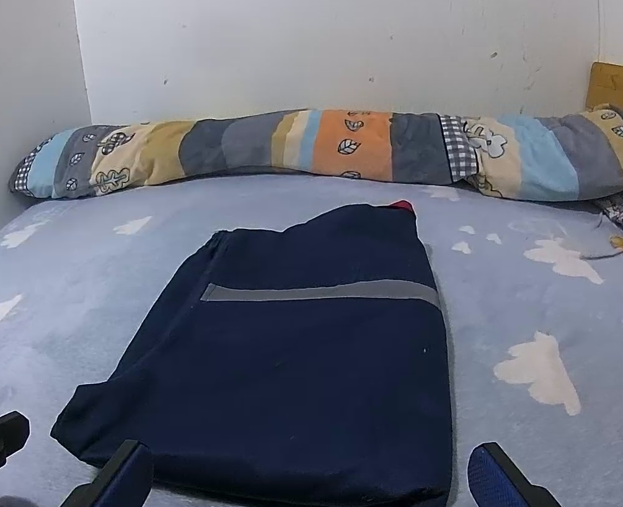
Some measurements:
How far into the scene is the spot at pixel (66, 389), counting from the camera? Around 30.1cm.
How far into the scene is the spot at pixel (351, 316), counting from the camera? Around 34.1cm.
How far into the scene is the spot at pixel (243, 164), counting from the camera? Around 85.0cm.
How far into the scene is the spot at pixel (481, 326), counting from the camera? Around 36.7cm.
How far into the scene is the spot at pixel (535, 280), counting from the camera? Around 45.2cm.
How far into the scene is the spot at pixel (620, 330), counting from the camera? Around 35.4cm.
